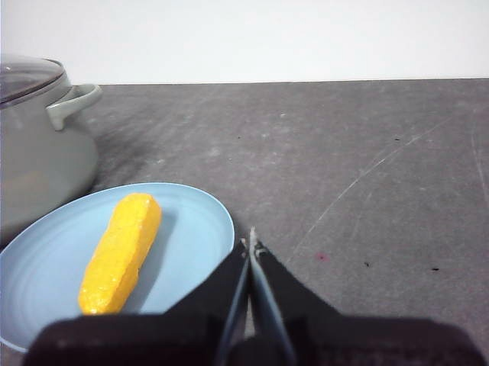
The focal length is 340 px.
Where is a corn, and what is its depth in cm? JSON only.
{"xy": [109, 282], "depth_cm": 24.6}
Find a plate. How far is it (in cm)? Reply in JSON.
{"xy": [43, 264], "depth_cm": 30.6}
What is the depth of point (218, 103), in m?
0.67
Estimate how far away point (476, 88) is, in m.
0.63
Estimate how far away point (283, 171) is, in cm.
42.9
